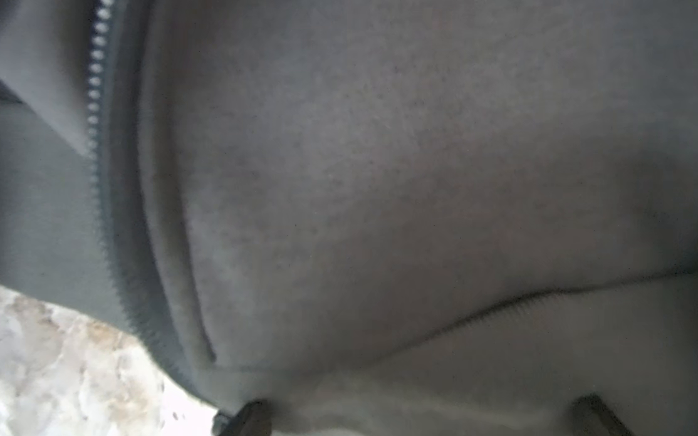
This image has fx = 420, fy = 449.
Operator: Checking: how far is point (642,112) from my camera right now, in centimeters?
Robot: About 6.6 cm.
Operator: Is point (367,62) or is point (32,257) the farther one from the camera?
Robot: Point (32,257).
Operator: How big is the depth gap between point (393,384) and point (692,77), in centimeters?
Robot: About 3.3 cm.
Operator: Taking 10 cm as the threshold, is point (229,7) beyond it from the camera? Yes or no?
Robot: No.
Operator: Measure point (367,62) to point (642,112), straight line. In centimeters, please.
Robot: About 4.9 cm.
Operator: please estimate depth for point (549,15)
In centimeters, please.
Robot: About 6.5 cm.
